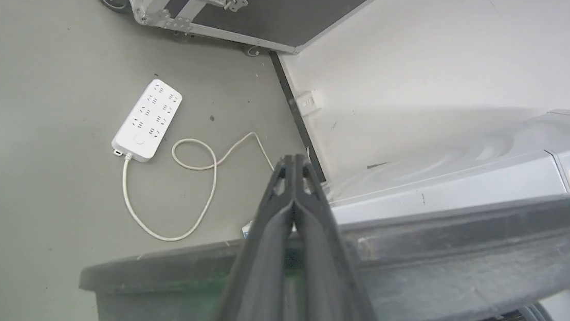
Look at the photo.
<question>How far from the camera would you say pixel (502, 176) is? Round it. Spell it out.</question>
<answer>Seventeen inches.</answer>
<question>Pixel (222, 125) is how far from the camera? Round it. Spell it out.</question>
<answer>Thirty-five inches.</answer>
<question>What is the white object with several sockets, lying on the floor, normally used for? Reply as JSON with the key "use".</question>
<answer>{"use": "supplying electricity to several plugged-in devices"}</answer>
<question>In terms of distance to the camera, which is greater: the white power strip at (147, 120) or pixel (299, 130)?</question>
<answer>Pixel (299, 130).</answer>
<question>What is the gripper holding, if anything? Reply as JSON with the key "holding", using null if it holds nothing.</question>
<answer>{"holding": null}</answer>
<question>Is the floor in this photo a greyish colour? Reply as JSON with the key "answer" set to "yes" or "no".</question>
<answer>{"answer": "yes"}</answer>
